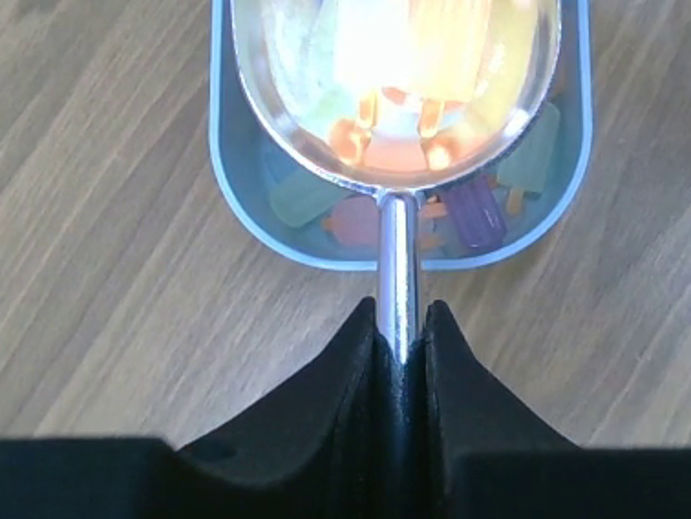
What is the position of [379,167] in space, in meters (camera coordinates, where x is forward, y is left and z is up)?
(0.135, -0.007, 0.018)

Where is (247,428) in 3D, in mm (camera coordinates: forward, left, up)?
(86, 11, -20)

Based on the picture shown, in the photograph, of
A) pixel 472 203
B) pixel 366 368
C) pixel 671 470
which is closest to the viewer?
pixel 671 470

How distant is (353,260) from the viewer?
0.192 metres

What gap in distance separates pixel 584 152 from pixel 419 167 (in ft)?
0.208

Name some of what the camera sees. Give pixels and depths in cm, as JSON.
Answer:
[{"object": "worktop", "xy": [48, 145], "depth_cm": 25.2}, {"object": "scoop", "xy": [397, 245], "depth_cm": 13.1}, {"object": "blue tin", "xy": [574, 108], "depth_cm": 18.5}]

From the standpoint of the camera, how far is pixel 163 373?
24.2 centimetres

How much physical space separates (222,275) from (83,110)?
2.92 inches

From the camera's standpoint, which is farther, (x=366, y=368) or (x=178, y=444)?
(x=178, y=444)

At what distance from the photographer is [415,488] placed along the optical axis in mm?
114

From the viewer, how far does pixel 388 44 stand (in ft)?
0.443

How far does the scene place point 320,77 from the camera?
13.8cm

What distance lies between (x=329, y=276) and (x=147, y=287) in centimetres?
6.1

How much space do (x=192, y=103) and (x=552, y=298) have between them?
5.30 inches

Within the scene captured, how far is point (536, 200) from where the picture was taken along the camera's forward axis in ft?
0.669

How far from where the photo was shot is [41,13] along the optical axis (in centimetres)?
25.5

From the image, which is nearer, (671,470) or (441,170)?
(671,470)

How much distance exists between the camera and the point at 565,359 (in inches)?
8.64
